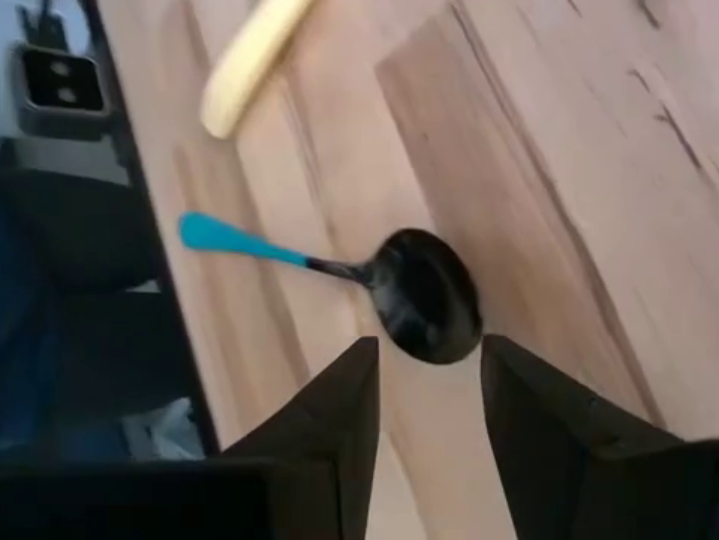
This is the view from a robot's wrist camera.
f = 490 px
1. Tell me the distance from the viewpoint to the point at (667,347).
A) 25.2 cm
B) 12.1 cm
B
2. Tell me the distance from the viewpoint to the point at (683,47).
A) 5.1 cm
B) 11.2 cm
B
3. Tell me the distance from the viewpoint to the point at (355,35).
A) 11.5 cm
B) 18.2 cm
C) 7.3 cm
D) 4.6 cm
B
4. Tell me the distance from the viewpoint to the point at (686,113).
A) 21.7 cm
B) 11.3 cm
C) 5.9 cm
B
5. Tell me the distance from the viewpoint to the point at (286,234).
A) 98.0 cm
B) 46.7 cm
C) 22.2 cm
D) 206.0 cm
C
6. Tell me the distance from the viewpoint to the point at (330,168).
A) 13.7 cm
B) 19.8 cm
B
